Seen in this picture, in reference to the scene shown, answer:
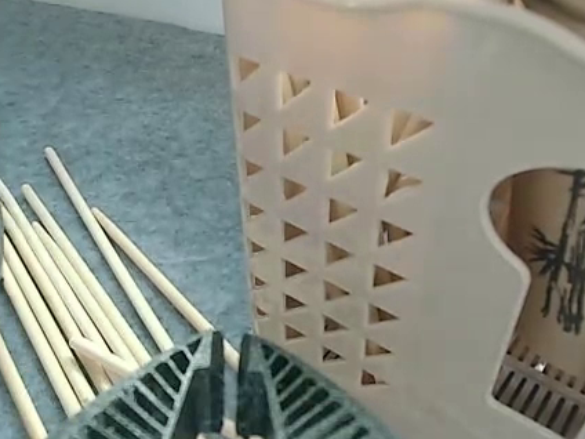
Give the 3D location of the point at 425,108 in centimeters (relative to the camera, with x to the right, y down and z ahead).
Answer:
(2.7, -2.3, 13.0)

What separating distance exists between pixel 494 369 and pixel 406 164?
5.9 centimetres

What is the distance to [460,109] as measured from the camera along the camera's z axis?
0.411 feet

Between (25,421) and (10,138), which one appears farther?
(10,138)

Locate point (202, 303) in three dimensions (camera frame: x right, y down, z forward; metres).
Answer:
(-0.039, 0.036, 0.268)

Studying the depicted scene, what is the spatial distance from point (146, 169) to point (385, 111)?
23.4 centimetres

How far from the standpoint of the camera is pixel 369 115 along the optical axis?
0.140 metres

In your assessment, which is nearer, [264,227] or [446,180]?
[446,180]

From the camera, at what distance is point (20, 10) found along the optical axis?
53.4 centimetres

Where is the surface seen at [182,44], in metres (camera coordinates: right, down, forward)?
(-0.085, -0.135, 0.482)

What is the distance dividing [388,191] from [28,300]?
0.180m

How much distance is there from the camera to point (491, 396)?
16.6 centimetres

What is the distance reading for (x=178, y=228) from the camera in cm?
30.7

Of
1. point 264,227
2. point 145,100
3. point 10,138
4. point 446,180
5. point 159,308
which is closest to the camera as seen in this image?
point 446,180

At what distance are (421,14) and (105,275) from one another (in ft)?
0.668

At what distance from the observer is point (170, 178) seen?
1.118ft

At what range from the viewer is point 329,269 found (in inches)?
7.08

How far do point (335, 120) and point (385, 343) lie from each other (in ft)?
0.230

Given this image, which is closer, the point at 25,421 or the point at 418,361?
the point at 418,361

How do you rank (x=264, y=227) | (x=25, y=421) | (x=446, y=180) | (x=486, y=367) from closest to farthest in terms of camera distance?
(x=446, y=180) → (x=486, y=367) → (x=264, y=227) → (x=25, y=421)

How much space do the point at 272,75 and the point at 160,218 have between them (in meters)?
0.175

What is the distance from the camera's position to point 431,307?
0.531ft

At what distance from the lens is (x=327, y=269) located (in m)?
0.180
